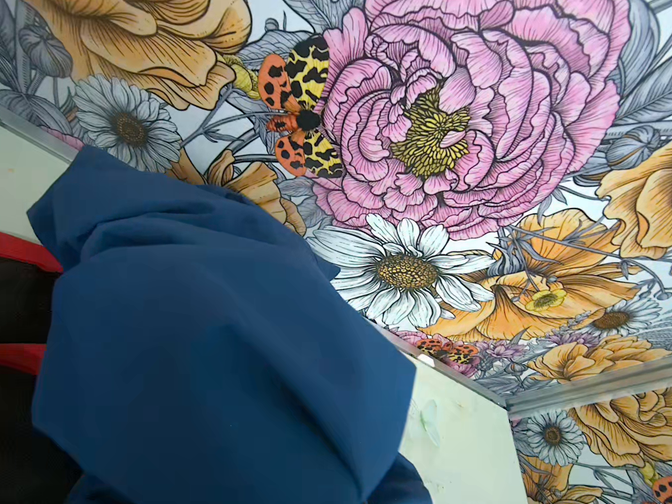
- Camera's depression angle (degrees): 36
